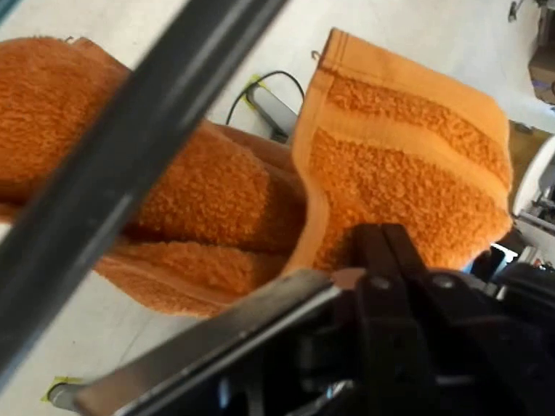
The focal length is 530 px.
In camera coordinates, point (52, 395) has a depth of 162 centimetres.
In camera coordinates, point (334, 21) has a depth of 189 centimetres.
The distance separating point (463, 8) and point (334, 21) is roughly 96 centimetres.
Depth comparison of point (131, 319) and point (132, 31): the farther is point (131, 319).
